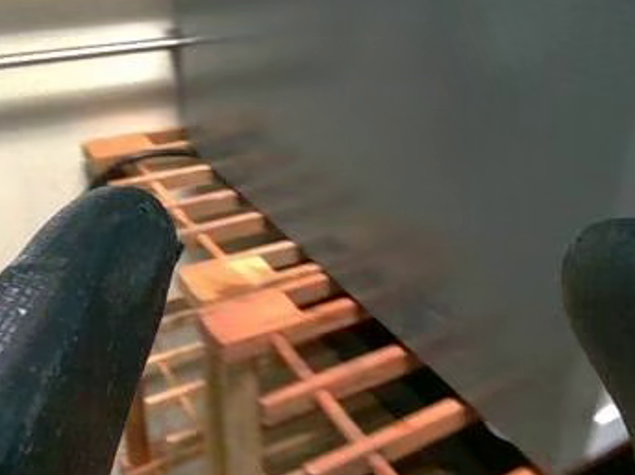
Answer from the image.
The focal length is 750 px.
Depth to the spot at pixel (21,370), please. [centimeters] Just the number.
6.3
How far does the spot at pixel (267,315) lie from the point of view of this shot? [centimeters] Just the number.
40.7
Estimate the distance from the camera to the spot at pixel (6,139). [centimeters] Just the number.
55.2
what is distance of the spot at pixel (286,265) to the camera
[centimeters] Just the number.
46.8
